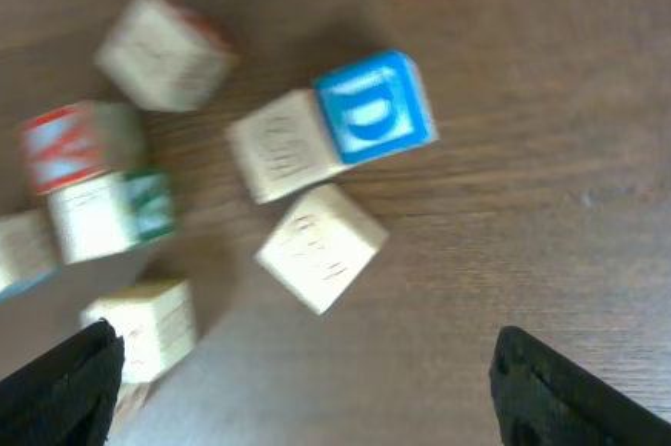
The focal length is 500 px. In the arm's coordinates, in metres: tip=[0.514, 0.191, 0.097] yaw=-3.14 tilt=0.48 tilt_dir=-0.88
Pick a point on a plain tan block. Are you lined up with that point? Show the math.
Plain tan block: pixel (279, 137)
Going straight down, the gripper lands at: (372, 261)
Gap right in the picture ≈ -0.033 m
Gap up in the picture ≈ 0.040 m
Picture right, in the arm's axes = (cos(yaw), sin(yaw)) = (cos(-3.14), sin(-3.14)) = (-1.000, -0.002)
Picture up, in the arm's axes = (-sin(yaw), cos(yaw)) = (0.002, -1.000)
Move = gap right · picture right + gap up · picture up = -0.033 · (-1.000, -0.002) + 0.040 · (0.002, -1.000) = (0.033, -0.040) m
Goal = tip + move = (0.514, 0.191) + (0.033, -0.040) = (0.547, 0.151) m
Distance to move = √(0.033² + (-0.040)²) = 0.052 m
Lined up (within 0.02 m)? 0.052 ≥ 0.02, so no
